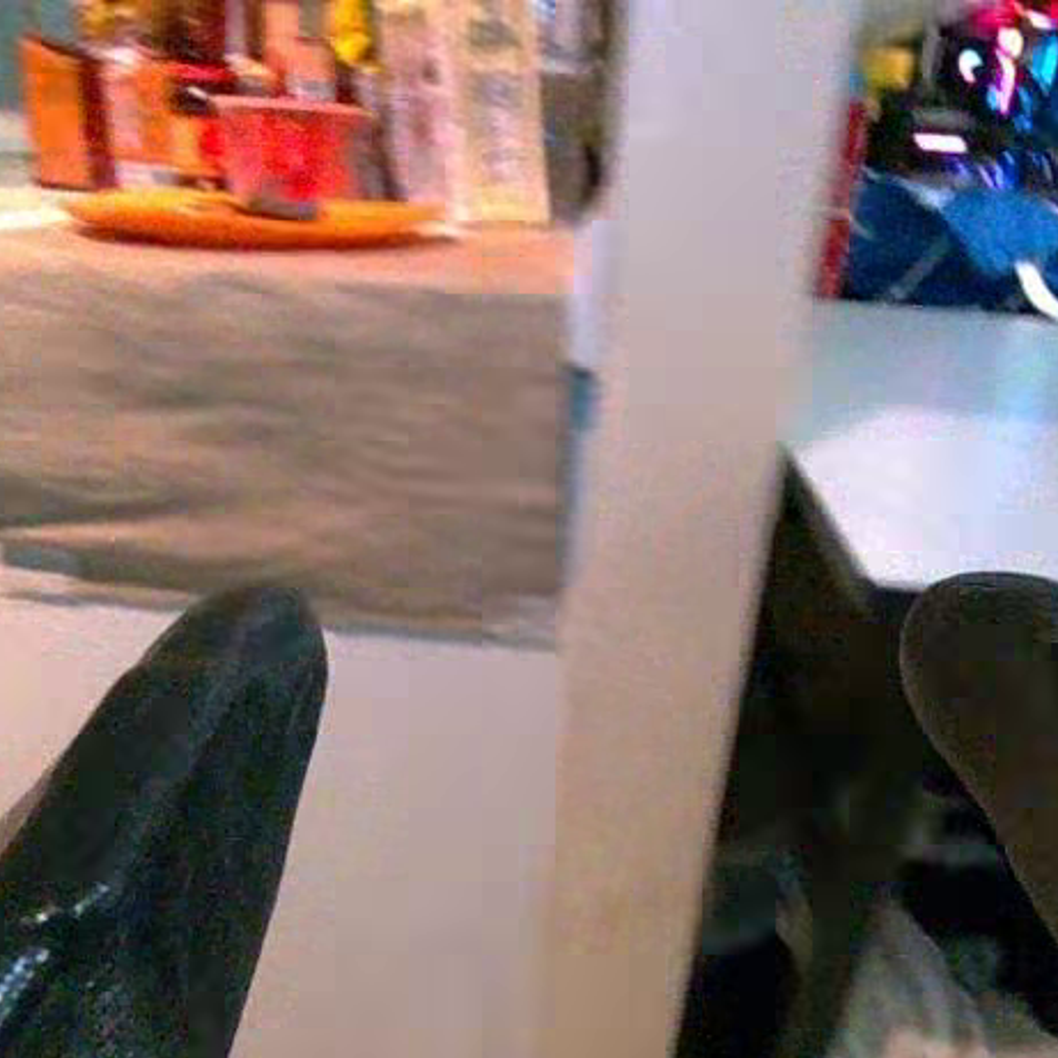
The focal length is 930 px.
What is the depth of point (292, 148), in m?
0.705
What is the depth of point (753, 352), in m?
0.424
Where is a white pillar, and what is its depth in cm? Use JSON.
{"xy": [682, 529], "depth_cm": 46.2}
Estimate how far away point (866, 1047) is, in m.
0.653
